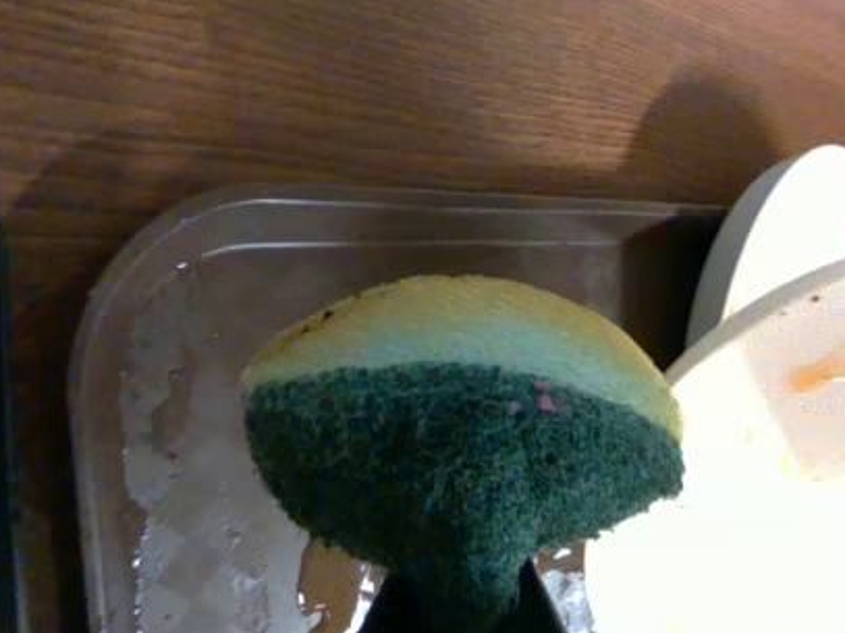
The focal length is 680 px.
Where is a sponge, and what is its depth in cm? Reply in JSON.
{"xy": [464, 414], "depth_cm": 7.9}
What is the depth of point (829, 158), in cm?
33.7
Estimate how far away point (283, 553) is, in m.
0.193
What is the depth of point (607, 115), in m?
0.276
